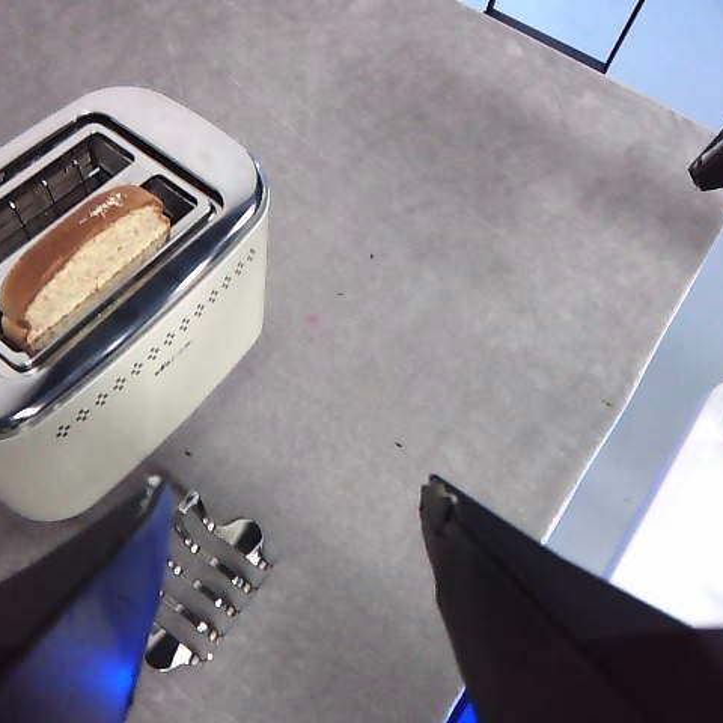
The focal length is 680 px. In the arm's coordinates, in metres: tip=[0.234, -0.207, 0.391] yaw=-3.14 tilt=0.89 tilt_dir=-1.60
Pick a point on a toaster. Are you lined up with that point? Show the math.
Toaster: pixel (50, 425)
Going straight down, the gripper lands at: (281, 704)
Gap right in the image ≈ -0.127 m
Gap up in the image ≈ 0.122 m
Image right, in the arm's axes = (cos(yaw), sin(yaw)) = (cos(-3.14), sin(-3.14)) = (-1.000, -0.002)
Image up, in the arm's axes = (-sin(yaw), cos(yaw)) = (0.002, -1.000)
Move = gap right * image right + gap up * image up = -0.127 * (-1.000, -0.002) + 0.122 * (0.002, -1.000) = (0.127, -0.122) m
New position = tip + move = (0.234, -0.207) + (0.127, -0.122) = (0.361, -0.329) m
Length of the move = sqrt(0.127^2 + (-0.122)^2) = 0.176 m
Lined up (within 0.02 m)? 0.176 >= 0.02, so no
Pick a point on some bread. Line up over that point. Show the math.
Bread: pixel (113, 232)
Going straight down, the gripper lands at: (281, 704)
Gap right in the image ≈ -0.091 m
Gap up in the image ≈ 0.201 m
Image right, in the arm's axes = (cos(yaw), sin(yaw)) = (cos(-3.14), sin(-3.14)) = (-1.000, -0.002)
Image up, in the arm's axes = (-sin(yaw), cos(yaw)) = (0.002, -1.000)
Move = gap right * image right + gap up * image up = -0.091 * (-1.000, -0.002) + 0.201 * (0.002, -1.000) = (0.091, -0.201) m
New position = tip + move = (0.234, -0.207) + (0.091, -0.201) = (0.325, -0.408) m
Length of the move = sqrt(0.091^2 + (-0.201)^2) = 0.221 m
Lined up to begin with (within 0.02 m)? 0.221 >= 0.02, so no
